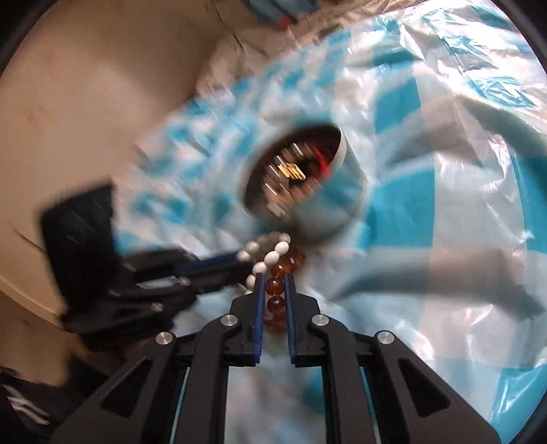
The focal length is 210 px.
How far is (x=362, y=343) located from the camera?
0.231 feet

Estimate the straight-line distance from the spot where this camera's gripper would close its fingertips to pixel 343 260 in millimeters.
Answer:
47

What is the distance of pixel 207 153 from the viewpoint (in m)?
0.465

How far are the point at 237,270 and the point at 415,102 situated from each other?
0.197 meters

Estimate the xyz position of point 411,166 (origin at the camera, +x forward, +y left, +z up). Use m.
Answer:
(0.119, -0.095, 0.044)

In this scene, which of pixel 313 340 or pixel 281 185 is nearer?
pixel 313 340

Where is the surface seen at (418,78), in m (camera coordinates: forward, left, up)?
(0.131, -0.144, 0.152)

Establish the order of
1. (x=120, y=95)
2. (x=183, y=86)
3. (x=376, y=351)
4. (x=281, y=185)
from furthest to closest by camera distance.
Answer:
(x=183, y=86) > (x=120, y=95) > (x=281, y=185) > (x=376, y=351)

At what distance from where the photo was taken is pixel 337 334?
2.76 inches

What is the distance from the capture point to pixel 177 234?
394mm

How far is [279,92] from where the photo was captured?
15.10 inches

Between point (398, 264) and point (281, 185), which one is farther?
point (281, 185)

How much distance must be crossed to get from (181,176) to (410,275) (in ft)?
1.552

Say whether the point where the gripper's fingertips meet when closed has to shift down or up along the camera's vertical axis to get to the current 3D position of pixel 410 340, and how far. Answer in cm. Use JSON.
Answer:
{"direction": "down", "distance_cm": 1.9}

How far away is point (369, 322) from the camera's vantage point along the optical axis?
0.330 feet

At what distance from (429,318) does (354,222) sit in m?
0.084

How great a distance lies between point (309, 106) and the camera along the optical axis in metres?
0.241

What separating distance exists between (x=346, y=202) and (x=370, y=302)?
74mm

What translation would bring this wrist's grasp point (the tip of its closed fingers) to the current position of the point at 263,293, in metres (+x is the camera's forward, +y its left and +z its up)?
(-0.025, 0.007, 0.004)

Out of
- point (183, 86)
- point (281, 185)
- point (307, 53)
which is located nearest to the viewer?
point (281, 185)

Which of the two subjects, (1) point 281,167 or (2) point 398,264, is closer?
(2) point 398,264

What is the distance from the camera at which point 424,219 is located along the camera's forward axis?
9.8cm

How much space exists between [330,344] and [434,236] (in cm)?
8.0

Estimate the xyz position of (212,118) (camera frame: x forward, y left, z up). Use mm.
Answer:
(514, 174, 312)

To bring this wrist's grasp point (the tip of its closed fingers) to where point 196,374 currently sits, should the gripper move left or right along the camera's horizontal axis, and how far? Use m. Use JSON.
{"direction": "left", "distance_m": 0.025}

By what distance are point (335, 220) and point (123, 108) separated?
0.941 metres

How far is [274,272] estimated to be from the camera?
0.437ft
